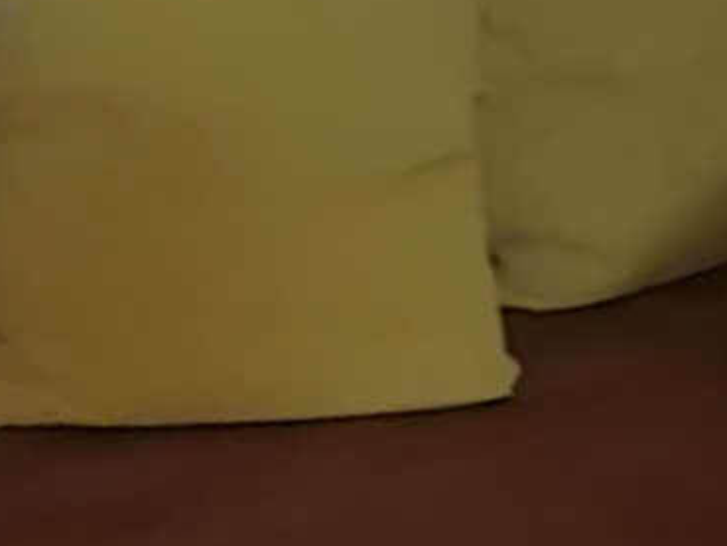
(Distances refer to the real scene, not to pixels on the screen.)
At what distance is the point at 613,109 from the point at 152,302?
41.1 centimetres

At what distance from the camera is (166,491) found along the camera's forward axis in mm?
963

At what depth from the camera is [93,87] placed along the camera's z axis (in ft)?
3.09

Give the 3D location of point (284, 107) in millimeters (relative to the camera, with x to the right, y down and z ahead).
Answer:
(-54, -113, 996)

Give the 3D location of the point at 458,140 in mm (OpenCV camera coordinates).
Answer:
(67, -96, 1074)

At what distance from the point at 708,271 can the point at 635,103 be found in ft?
0.61

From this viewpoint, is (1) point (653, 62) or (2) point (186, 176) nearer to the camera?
(2) point (186, 176)

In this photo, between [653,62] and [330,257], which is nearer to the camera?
[330,257]

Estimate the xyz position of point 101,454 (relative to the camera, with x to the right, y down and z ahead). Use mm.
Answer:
(-172, 119, 945)

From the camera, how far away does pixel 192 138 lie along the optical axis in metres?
0.97

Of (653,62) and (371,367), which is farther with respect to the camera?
(653,62)

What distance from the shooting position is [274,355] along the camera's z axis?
995mm

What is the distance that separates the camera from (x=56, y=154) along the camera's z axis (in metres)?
0.94

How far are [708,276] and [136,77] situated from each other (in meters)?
0.57

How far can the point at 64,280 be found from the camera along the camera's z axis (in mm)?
948

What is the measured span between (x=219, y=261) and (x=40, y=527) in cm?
21.4

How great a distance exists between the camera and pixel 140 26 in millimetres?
946

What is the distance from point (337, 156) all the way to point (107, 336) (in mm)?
203

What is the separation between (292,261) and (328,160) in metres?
0.07

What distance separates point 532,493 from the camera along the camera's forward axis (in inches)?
39.57

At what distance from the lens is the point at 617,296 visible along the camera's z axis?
1201 mm
